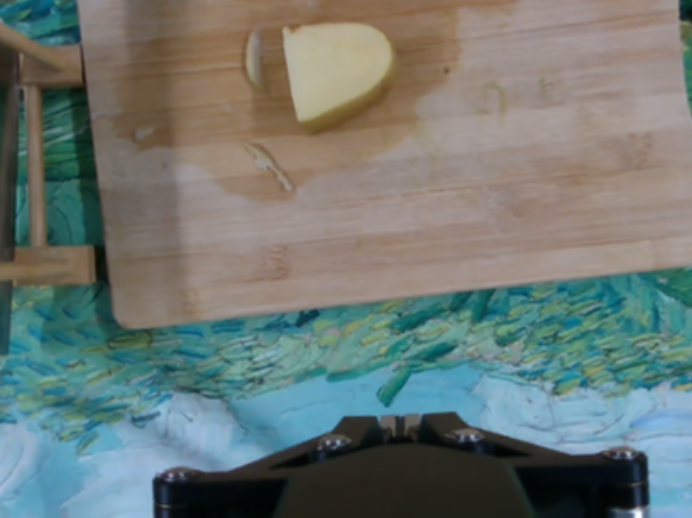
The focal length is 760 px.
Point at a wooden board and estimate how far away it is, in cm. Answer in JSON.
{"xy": [511, 178], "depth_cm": 42.5}
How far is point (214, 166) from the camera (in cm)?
42.4
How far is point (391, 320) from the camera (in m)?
0.441
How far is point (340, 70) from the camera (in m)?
0.398
